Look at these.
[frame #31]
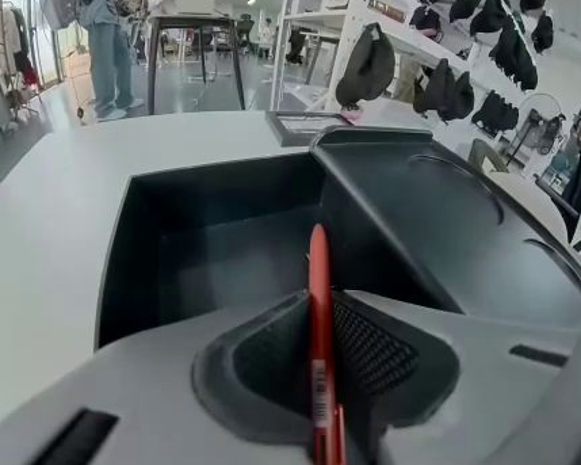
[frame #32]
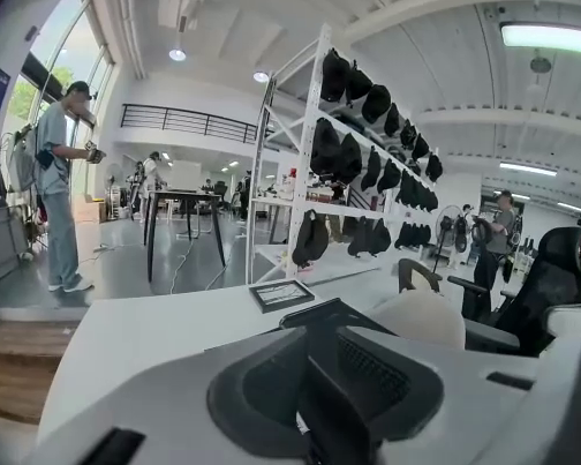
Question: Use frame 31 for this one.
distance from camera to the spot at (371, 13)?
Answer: Maybe 325 mm.

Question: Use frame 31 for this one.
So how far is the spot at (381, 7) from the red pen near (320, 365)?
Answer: Somewhere around 771 mm.

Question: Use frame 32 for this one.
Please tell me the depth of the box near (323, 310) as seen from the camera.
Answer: Maybe 291 mm.

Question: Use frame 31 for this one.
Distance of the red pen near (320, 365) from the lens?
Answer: Close to 101 mm.

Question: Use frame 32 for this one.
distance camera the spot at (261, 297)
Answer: Maybe 434 mm.

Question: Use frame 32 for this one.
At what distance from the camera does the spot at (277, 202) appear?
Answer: It's roughly 897 mm from the lens.

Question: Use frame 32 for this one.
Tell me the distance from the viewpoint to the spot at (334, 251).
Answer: 1327 mm.

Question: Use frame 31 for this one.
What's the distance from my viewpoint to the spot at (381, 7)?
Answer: The spot at (381, 7) sits about 326 mm away.

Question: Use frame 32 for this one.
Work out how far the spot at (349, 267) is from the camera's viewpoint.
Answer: I'd estimate 1044 mm.

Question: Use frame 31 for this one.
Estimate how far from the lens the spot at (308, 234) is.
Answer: I'd say 161 mm.

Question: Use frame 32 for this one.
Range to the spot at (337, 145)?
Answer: I'd say 696 mm.

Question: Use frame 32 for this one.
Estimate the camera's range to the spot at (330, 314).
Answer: About 282 mm from the camera.

